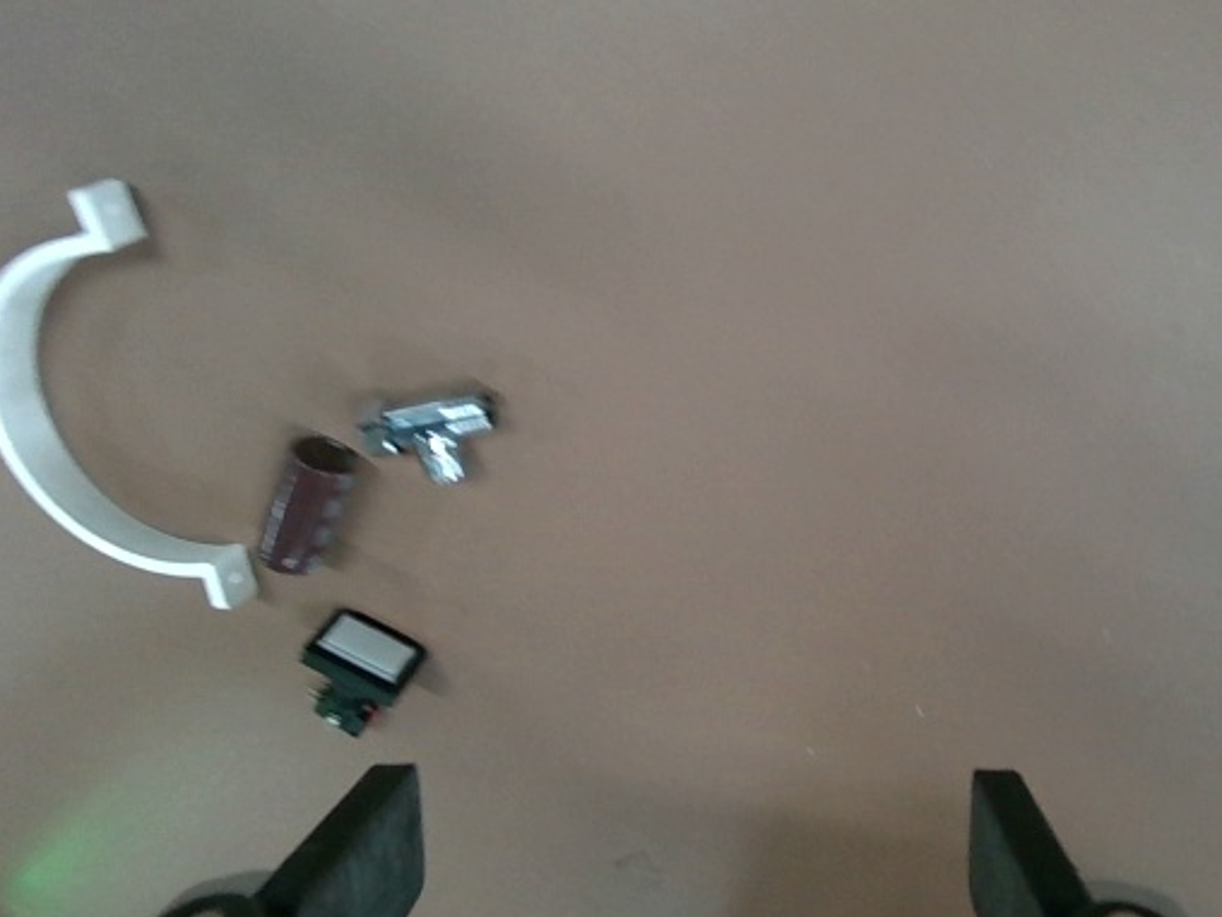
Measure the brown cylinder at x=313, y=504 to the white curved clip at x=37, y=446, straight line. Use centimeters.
14.3
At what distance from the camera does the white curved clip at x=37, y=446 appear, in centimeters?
43.9
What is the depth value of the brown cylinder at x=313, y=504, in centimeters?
42.4
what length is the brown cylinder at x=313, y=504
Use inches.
2.6
